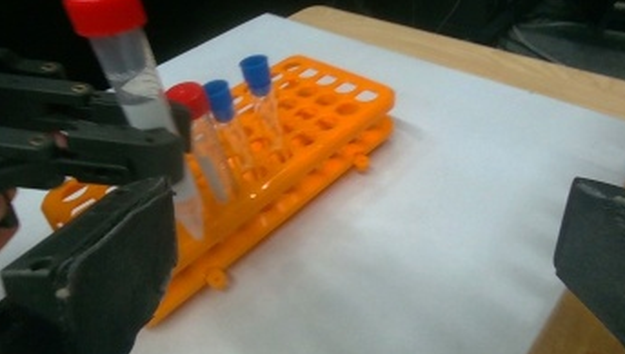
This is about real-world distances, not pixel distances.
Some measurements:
distance between pixel (x=331, y=40) and pixel (x=615, y=253) - 46.4 centimeters
farther target (pixel (x=513, y=178), pixel (x=615, y=253)) - pixel (x=513, y=178)
camera proximity pixel (x=329, y=15) vs pixel (x=302, y=146) - pixel (x=302, y=146)
viewer distance to pixel (x=224, y=167) - 22.8 centimeters
